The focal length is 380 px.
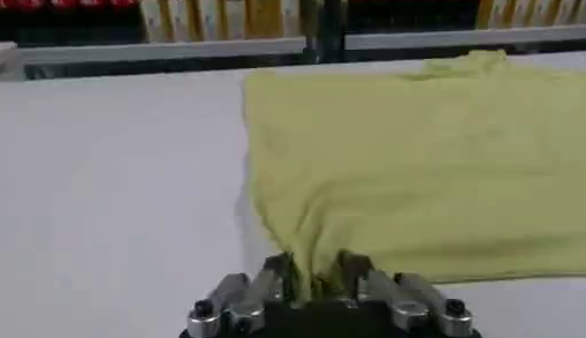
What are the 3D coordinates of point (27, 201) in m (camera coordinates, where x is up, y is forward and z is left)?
(-0.022, 0.262, 0.185)

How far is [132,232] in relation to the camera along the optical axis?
23.7 cm

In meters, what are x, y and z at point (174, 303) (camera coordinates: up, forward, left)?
(-0.069, 0.193, 0.061)

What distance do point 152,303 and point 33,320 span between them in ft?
0.18

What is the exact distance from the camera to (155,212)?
253mm

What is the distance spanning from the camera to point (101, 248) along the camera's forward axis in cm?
22.5

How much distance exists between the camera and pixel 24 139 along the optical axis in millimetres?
334

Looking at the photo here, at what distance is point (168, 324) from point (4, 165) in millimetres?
220

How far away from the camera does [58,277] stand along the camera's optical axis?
0.21m

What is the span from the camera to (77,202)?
0.26m

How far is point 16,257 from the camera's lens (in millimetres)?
219

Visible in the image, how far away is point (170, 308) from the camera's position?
19.0cm

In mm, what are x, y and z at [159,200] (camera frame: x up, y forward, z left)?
(-22, 263, 92)

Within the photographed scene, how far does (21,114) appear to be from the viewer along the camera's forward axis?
1.233 ft

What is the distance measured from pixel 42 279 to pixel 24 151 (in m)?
0.16
